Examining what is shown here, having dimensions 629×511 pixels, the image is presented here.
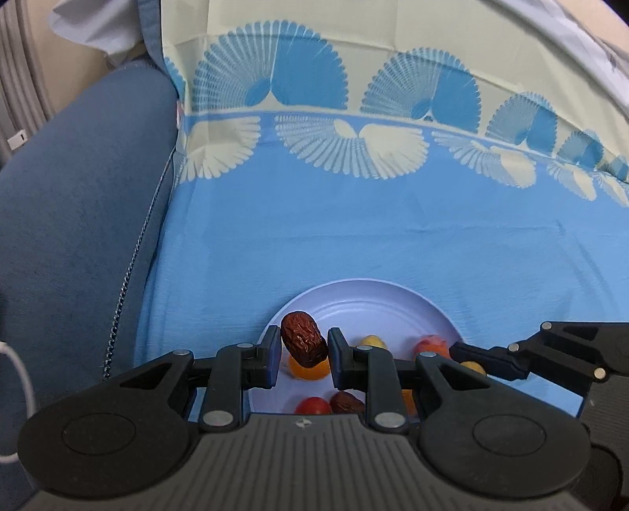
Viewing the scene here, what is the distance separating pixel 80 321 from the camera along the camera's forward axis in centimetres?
16.4

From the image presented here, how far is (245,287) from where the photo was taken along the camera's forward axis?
0.291 meters

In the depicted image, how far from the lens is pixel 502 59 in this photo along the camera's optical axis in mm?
394

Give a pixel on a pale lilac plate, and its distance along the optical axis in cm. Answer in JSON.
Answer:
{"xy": [366, 293], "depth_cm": 27.3}

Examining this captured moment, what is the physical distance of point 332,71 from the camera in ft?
1.368

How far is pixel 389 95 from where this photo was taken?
0.454 metres

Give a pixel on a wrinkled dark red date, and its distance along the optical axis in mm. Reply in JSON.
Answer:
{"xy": [304, 345], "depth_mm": 135}

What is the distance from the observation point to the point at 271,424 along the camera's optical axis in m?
0.059

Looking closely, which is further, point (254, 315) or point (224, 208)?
point (224, 208)

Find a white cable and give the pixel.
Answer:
(29, 390)

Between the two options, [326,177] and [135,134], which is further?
[326,177]

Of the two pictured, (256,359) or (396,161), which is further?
(396,161)

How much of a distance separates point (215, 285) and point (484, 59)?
2.091ft

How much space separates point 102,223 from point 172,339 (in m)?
0.124

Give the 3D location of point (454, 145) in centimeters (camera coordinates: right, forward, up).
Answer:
(28.9, 48.7, 22.9)

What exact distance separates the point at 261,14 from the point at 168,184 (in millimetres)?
312

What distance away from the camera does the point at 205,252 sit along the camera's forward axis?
1.027 feet

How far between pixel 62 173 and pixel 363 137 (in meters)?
0.446

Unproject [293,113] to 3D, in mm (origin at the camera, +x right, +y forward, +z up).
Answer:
(-23, 456, 256)

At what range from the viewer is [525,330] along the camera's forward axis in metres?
0.267
